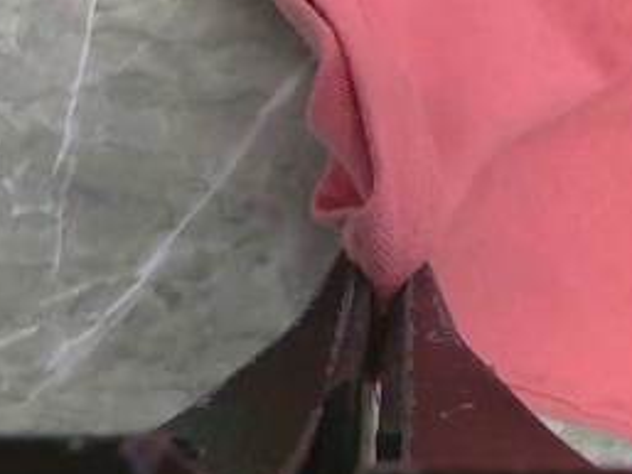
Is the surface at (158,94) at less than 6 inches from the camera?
No
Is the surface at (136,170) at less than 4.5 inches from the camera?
No
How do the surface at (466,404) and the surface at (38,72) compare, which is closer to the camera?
The surface at (466,404), I think.
